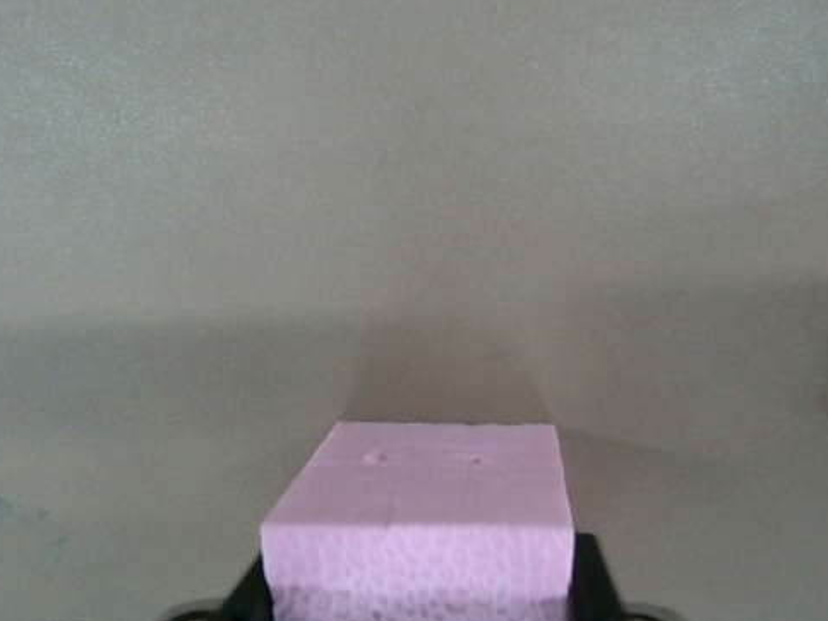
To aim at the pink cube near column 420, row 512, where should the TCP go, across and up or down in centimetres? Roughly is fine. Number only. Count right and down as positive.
[+0, -3]
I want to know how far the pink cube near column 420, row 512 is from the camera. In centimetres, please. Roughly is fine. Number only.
13
